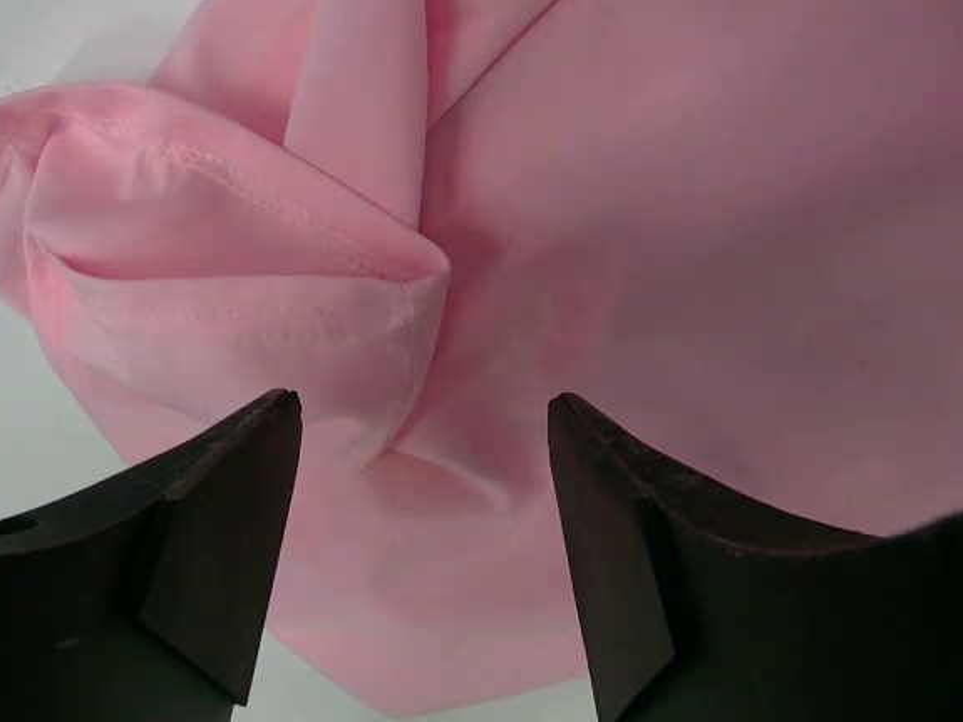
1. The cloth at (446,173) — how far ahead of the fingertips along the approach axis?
0.066 m ahead.
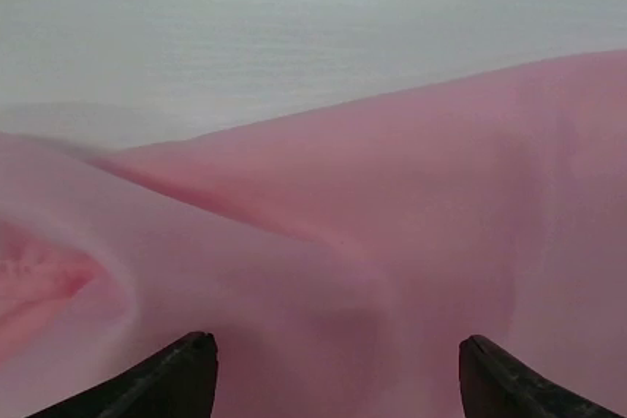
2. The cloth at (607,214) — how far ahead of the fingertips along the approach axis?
0.056 m ahead.
